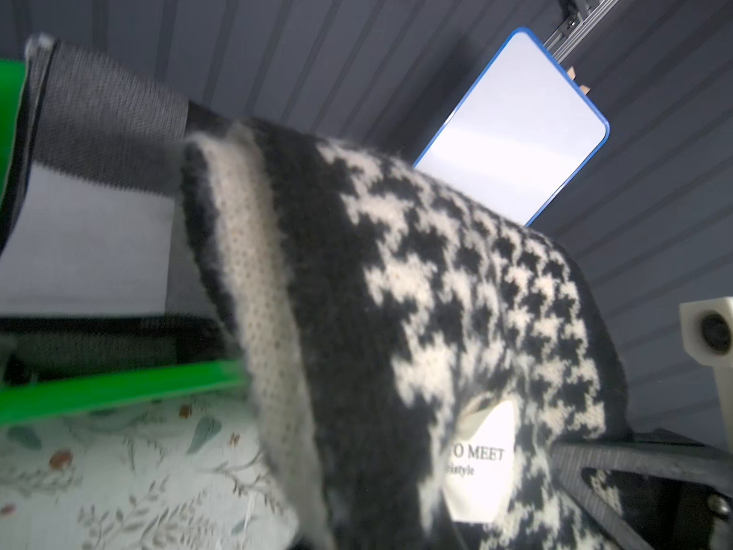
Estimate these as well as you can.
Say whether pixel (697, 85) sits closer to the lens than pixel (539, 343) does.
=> no
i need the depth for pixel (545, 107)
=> I'd estimate 44.1 cm.
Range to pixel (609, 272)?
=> The camera is 53.0 cm from pixel (609, 272).
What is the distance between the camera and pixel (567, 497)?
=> The depth is 13.3 cm.
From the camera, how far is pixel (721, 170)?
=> About 42.6 cm.
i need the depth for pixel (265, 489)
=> It's roughly 28.7 cm from the lens.
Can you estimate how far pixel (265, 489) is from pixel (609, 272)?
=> Estimated: 61.2 cm.
